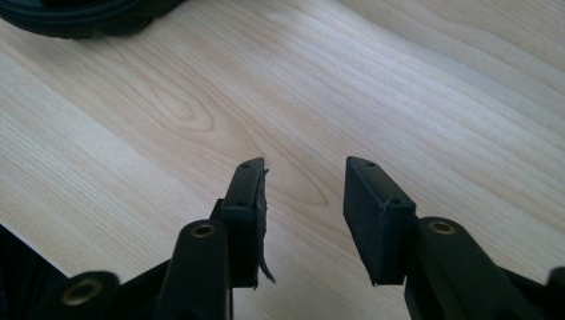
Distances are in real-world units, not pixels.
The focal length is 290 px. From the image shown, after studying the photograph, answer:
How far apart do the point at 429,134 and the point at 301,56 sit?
82 mm

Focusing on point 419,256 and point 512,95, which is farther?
point 512,95

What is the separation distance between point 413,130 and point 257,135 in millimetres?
85

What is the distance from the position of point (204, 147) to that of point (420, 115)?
12.1cm

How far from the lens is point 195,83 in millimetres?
167

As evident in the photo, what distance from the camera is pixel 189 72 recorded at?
6.61 inches

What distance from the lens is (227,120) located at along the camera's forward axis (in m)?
0.164

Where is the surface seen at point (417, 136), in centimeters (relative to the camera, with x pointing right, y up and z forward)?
(7.4, 1.3, 15.7)

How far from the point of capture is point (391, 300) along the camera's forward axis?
15.1cm

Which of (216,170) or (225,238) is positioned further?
(216,170)

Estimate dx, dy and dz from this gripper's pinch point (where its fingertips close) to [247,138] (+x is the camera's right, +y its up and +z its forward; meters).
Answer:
(-0.028, 0.019, 0.051)

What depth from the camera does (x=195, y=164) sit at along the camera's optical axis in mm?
164

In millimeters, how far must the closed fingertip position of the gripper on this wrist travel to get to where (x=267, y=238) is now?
61

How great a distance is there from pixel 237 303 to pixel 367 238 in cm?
10.5

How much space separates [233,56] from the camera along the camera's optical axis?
0.167 metres

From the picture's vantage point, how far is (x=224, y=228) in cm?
7.0

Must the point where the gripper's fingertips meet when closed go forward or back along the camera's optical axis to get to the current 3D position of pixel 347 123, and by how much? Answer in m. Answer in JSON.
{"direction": "forward", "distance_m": 0.047}

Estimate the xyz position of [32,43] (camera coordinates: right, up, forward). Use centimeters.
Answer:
(-15.2, 7.1, 17.6)

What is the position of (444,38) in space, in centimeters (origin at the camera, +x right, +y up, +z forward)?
(9.0, 6.8, 15.9)

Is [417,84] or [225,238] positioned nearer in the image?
[225,238]

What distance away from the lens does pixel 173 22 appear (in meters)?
0.171

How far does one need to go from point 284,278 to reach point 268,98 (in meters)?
0.099

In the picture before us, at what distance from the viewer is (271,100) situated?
6.44 inches

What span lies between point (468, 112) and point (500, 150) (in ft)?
0.084

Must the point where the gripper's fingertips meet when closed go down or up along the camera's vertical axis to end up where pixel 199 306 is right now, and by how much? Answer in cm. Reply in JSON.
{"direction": "down", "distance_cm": 1.8}
